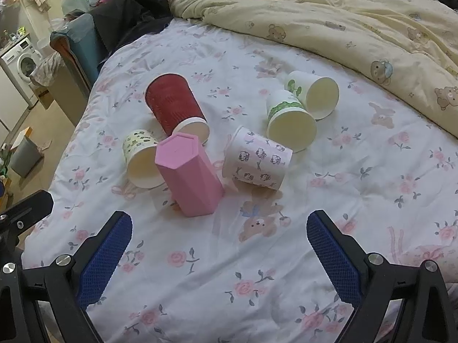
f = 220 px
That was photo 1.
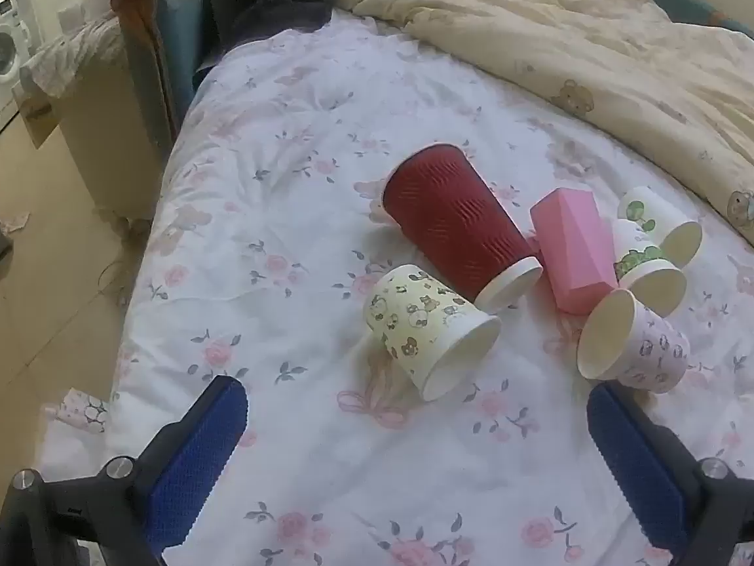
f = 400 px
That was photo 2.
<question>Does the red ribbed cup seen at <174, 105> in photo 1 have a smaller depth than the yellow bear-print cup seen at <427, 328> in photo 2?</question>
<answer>No</answer>
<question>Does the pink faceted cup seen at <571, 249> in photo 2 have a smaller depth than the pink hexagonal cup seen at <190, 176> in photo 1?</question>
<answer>No</answer>
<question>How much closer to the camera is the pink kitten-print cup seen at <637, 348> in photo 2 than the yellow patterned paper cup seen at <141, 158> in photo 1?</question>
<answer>0.042 m</answer>
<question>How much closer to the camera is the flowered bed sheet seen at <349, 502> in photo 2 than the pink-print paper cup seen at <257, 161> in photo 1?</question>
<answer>0.043 m</answer>
